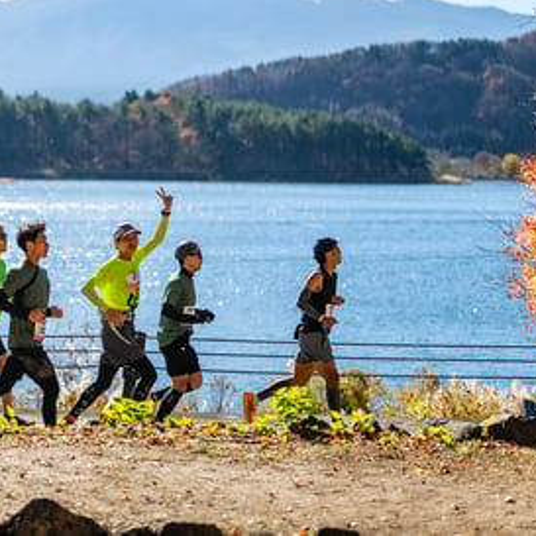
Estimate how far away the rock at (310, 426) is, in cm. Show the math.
Edges: (288, 428), (331, 428)
True span ≈ 31.6 cm
Apparent span = 331 - 288 = 43 px
Focal length ≈ 1380 px
Distance = focal length · true span / apparent span = 1380 · 31.6 / 43 = 1014.1 cm
